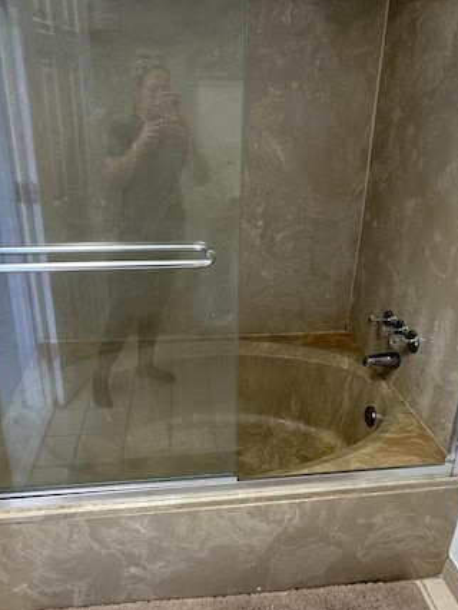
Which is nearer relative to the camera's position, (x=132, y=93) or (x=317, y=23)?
(x=132, y=93)

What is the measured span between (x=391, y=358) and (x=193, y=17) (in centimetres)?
126

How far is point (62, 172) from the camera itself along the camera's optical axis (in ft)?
4.51

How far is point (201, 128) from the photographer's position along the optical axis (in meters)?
1.33

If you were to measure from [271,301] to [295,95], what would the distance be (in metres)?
0.89

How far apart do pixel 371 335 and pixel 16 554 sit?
4.79 ft

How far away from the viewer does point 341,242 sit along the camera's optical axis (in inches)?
89.9

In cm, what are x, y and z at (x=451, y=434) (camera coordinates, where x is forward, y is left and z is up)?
(146, -65, -37)

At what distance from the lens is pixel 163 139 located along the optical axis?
52.8 inches

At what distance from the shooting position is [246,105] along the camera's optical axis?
6.77ft

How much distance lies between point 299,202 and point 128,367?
1.06 m

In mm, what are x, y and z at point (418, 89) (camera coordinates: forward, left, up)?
(1732, -655, 744)

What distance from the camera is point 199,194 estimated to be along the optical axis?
4.54ft

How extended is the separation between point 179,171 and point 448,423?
106 cm

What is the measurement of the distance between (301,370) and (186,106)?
125 centimetres

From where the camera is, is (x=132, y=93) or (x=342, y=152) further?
(x=342, y=152)

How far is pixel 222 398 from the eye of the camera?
64.8 inches

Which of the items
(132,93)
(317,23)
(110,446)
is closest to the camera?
(132,93)

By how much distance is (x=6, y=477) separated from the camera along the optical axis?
1394mm

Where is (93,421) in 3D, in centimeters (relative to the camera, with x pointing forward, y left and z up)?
(159, 42, -36)

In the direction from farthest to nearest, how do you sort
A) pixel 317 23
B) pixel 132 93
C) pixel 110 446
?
pixel 317 23, pixel 110 446, pixel 132 93

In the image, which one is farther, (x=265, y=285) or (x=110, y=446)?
(x=265, y=285)

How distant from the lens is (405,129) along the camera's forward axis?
1826 mm
